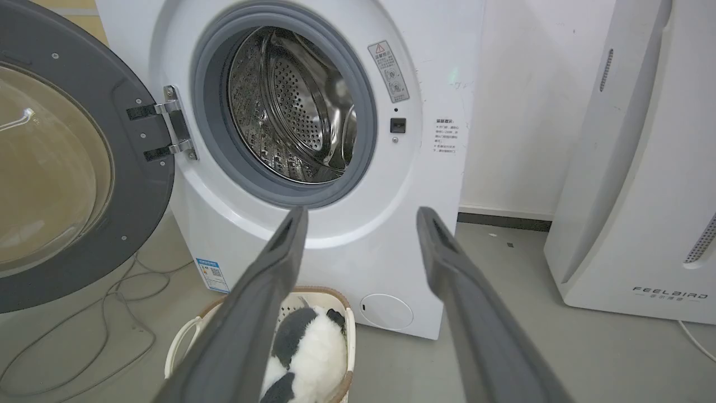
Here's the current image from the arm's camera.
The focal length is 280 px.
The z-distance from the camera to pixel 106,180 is 43.8 cm.
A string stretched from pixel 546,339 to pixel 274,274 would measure 74.1 cm.
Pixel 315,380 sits 45.2 cm from the camera.
